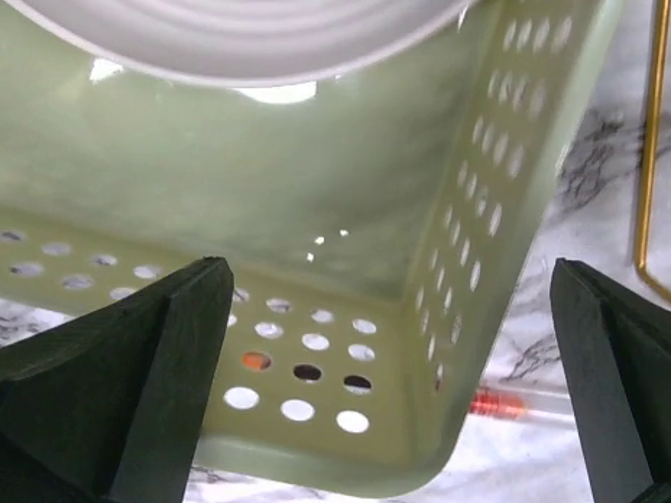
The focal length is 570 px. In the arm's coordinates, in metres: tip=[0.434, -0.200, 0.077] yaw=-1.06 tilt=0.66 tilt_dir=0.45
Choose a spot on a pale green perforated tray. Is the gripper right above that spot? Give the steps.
Pale green perforated tray: pixel (379, 203)
Where the gripper would land: (389, 221)
Offset right in the image: about -0.003 m
Offset up in the image: about 0.007 m
Image right, in the arm's axes = (cos(yaw), sin(yaw)) = (cos(-1.06), sin(-1.06)) = (0.489, -0.872)
Image up, in the arm's axes = (-sin(yaw), cos(yaw)) = (0.872, 0.489)
Move = offset right * image right + offset up * image up = -0.003 * (0.489, -0.872) + 0.007 * (0.872, 0.489) = (0.005, 0.006) m
Goal = tip + move = (0.434, -0.200) + (0.005, 0.006) = (0.439, -0.194) m
Length of the move = sqrt(0.005^2 + 0.006^2) = 0.008 m
Lined up (within 0.02 m)? 0.008 < 0.02, so yes
